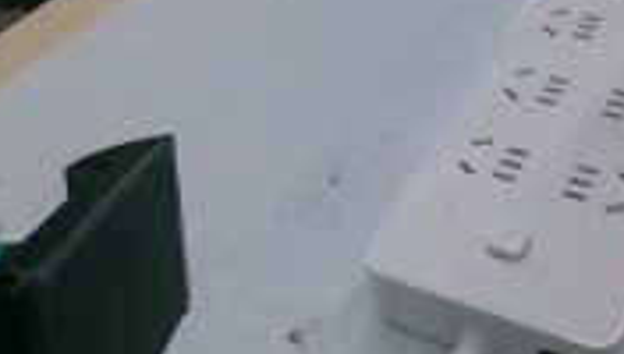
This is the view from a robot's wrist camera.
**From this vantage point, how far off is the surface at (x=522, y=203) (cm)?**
Around 25.4 cm

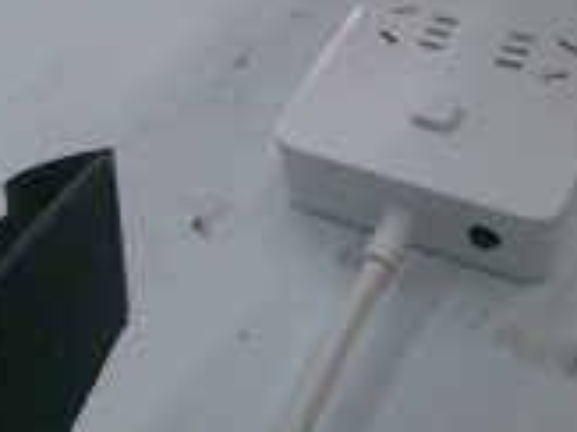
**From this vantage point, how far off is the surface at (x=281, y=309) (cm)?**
Around 22.4 cm

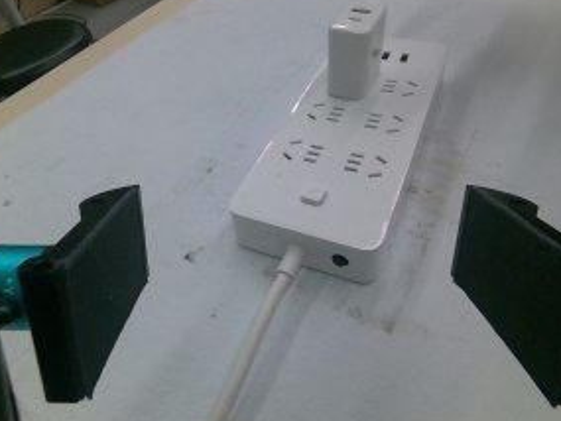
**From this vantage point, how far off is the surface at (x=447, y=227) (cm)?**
Around 25.3 cm

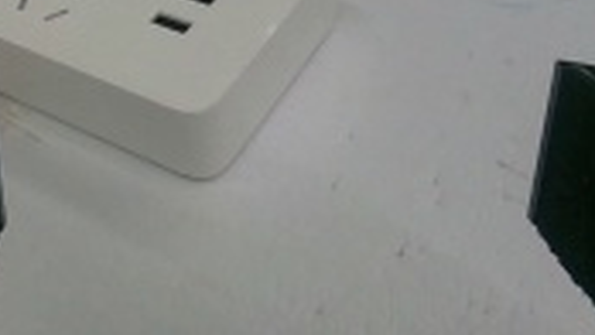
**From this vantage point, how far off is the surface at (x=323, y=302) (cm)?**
Around 19.0 cm

